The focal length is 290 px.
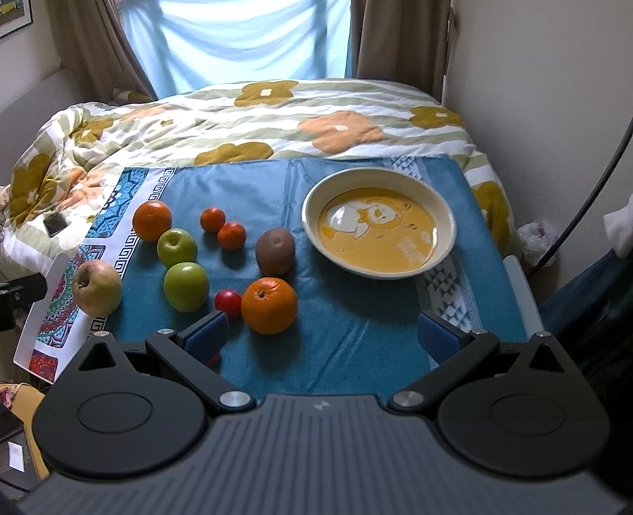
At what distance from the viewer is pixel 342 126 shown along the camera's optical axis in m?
0.976

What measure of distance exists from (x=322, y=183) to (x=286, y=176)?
0.091 metres

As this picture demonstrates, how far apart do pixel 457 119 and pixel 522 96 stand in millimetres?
300

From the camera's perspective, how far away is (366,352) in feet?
0.946

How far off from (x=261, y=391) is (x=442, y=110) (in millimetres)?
1213

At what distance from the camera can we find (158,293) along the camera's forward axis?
334 millimetres

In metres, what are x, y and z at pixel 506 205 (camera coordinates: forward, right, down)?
(0.708, 0.527, -0.107)

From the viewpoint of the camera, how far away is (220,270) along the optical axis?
36.0cm

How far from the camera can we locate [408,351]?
0.943ft

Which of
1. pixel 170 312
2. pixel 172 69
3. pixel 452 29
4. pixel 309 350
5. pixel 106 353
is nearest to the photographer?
pixel 106 353

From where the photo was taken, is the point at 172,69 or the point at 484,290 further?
the point at 172,69

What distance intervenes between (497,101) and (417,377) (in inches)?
44.91

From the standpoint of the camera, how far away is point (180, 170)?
0.512 meters

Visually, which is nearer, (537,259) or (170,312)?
(170,312)

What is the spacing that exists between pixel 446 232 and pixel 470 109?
112.2 centimetres

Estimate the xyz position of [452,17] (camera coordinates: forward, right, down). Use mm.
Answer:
(1030, 657, -1120)

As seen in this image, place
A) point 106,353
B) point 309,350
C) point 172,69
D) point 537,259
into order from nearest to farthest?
1. point 106,353
2. point 309,350
3. point 537,259
4. point 172,69

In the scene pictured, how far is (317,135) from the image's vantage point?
0.935 m

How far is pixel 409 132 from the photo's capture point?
962mm

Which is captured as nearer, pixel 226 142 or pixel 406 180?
pixel 406 180

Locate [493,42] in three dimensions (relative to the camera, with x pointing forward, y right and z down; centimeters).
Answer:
(83.0, 70.1, -81.3)

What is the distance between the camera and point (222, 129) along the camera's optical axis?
1.012m

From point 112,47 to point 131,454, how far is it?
1977mm
